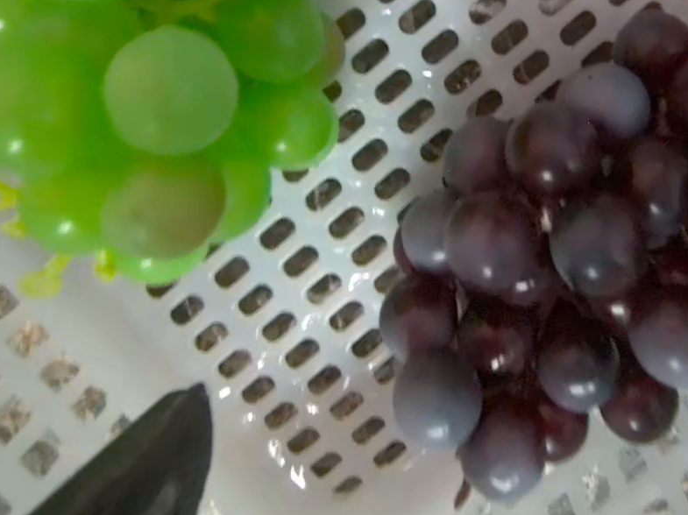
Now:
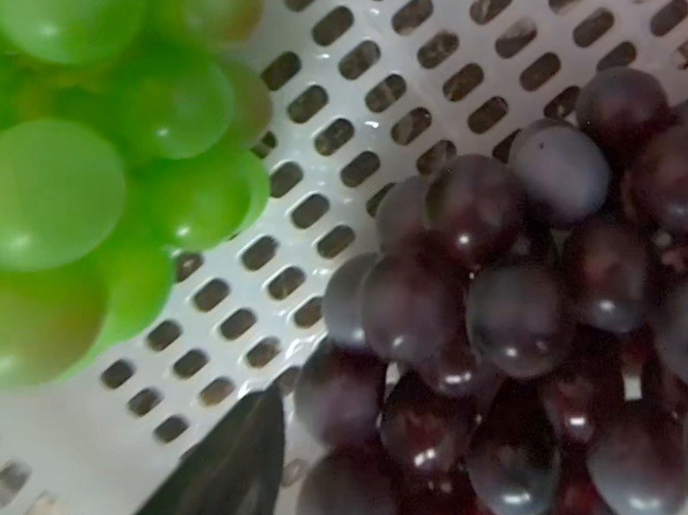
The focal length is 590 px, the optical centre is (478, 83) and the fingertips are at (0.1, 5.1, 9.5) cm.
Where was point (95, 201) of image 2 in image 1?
[216, 98]
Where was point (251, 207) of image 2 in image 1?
[328, 140]
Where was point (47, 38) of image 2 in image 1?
out of view
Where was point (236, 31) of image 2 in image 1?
out of view
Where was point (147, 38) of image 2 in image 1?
out of view
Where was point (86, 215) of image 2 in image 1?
[209, 110]
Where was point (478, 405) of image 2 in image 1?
[541, 313]
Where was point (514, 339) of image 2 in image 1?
[575, 243]
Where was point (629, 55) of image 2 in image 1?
[657, 11]
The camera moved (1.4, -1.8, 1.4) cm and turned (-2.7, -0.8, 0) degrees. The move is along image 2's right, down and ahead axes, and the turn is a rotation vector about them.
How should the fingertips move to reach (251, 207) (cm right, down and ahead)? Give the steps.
Same point in image 1: (328, 140)
Lens distortion: small
With the camera's turn undone = (328, 140) rotated by (2.7, 0.8, 0) degrees = (337, 112)
Parallax in y = 112 - 207 = -95 px
Pixels from centre = 112 - 83 = 29 px
Depth = (focal length * move down - pixels from centre * move ahead) / parallax = (590 * (-1.8) - 29 * 1.4) / (-95) = (-1062 - 40.6) / (-95) = -1102.6 / (-95) = 11.6 cm
Right of the camera = (x - centre x) * depth / focal length = (251 - 478) * 11.6 / 590 = -4.5 cm
Down from the camera = (y - centre y) * depth / focal length = (207 - 83) * 11.6 / 590 = 2.4 cm
From the fingertips = (right, down, depth) - fingertips = (-4.5, 2.4, 11.6) - (0.1, 5.1, 9.5) = (-4.6, -2.7, 2.1) cm
Between the fingers? no
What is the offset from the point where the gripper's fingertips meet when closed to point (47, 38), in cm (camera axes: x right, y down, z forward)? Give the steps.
Same point in image 1: out of view, so can't triangulate
Depth by eye ≈ 7.6 cm
Right of the camera = (x - centre x) * depth / focal length = (47 - 478) * 7.6 / 590 = -5.6 cm
Down from the camera = (y - centre y) * depth / focal length = (38 - 83) * 7.6 / 590 = -0.6 cm
From the fingertips = (right, down, depth) - fingertips = (-5.6, -0.6, 7.6) - (0.1, 5.1, 9.5) = (-5.7, -5.7, -1.9) cm
Between the fingers? no
